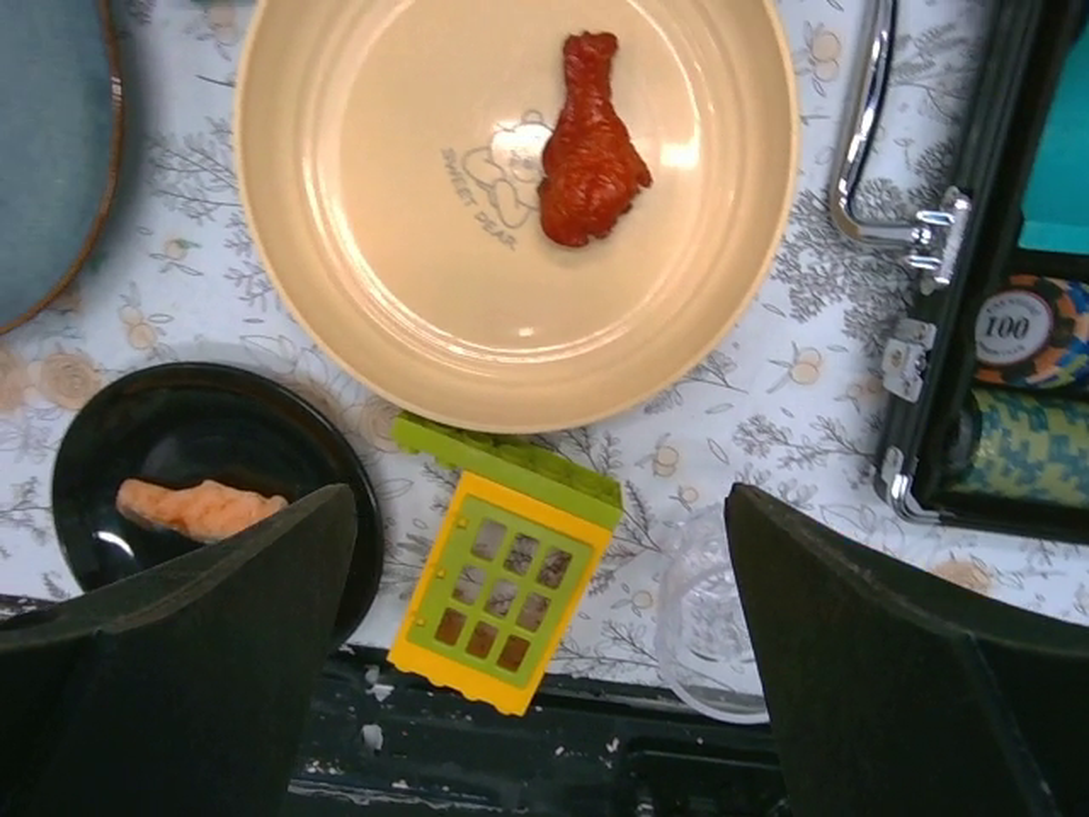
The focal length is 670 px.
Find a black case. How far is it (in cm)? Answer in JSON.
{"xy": [958, 245], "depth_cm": 22.3}
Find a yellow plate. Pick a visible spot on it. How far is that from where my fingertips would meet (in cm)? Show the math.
Where the fingertips would meet: at (538, 502), depth ≈ 14.9 cm
Yellow plate: at (395, 118), depth ≈ 25.2 cm
Forward = object depth − fingertip depth = 25.2 − 14.9 = 10.3 cm
Right of the fingertips ≈ -5.5 cm
Down from the fingertips ≈ -13.2 cm
Distance = √(forward² + right² + down²) = √(10.3² + (-5.5)² + (-13.2)²) = 17.6 cm
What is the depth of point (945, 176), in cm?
24.9
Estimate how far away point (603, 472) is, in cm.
28.9
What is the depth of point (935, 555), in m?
0.289
